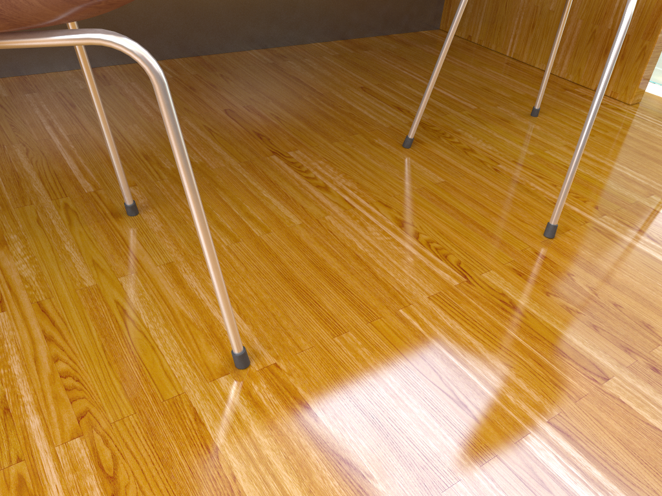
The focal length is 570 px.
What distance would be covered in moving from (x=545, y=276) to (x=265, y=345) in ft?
1.43

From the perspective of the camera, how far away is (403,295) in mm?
785

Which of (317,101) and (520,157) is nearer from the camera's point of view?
(520,157)

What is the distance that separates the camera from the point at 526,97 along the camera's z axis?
4.84 ft

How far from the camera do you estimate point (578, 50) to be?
157 cm

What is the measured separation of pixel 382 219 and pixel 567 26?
3.36 feet

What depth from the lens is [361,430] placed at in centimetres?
60

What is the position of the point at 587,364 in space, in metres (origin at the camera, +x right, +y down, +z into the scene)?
(0.32, 0.14, 0.71)

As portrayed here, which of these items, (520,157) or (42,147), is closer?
(42,147)

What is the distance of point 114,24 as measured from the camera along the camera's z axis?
1358 millimetres

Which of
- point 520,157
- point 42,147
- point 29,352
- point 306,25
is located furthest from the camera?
point 306,25

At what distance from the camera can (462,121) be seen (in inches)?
51.5

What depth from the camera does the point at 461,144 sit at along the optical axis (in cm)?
121

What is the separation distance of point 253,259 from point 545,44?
1256 mm

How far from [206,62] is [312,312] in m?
0.97

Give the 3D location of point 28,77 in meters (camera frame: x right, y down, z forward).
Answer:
(-0.69, -0.39, 1.30)

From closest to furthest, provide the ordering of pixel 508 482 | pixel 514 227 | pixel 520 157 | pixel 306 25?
1. pixel 508 482
2. pixel 514 227
3. pixel 520 157
4. pixel 306 25

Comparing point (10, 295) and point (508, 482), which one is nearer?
point (508, 482)

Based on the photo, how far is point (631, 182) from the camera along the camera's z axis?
3.71ft

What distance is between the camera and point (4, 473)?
20.8 inches

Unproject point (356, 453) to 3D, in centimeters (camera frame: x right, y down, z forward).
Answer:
(3, 21, 58)

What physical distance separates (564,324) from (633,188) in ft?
1.60

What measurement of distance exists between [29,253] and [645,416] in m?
0.80
